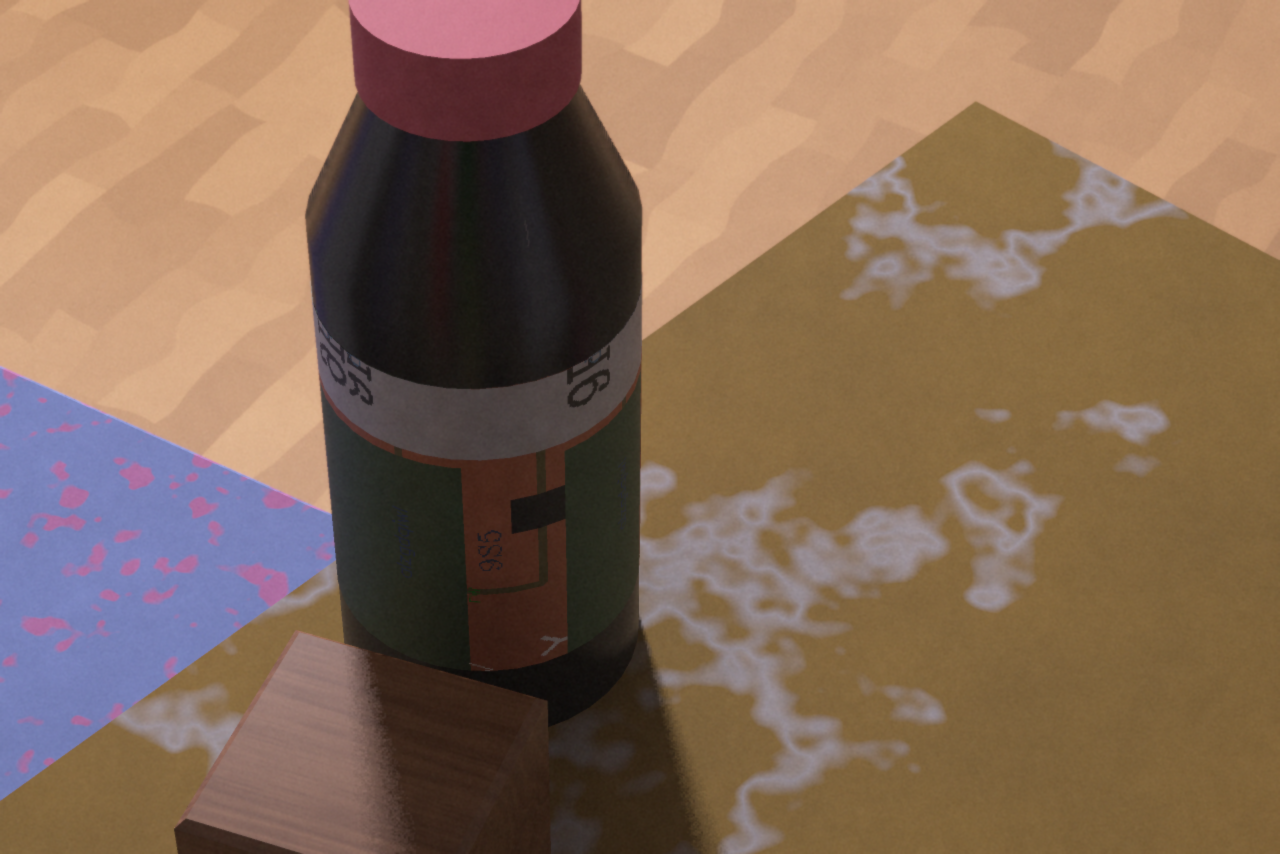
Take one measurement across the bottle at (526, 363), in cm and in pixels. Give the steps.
Actual span ≈ 4.5 cm
Edges: (318, 363), (641, 363)
Span in pixels = 641 - 318 = 323 px
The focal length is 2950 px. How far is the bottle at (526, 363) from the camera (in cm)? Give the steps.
Distance from the camera = focal length × actual span / span in pixels = 2950 × 4.5 / 323 = 41.1 cm
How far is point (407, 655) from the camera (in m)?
0.436
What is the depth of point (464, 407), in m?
0.397
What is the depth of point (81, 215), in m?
1.994
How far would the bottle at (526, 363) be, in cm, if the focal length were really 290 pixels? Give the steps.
Distance from the camera = focal length × actual span / span in pixels = 290 × 4.5 / 323 = 4.0 cm
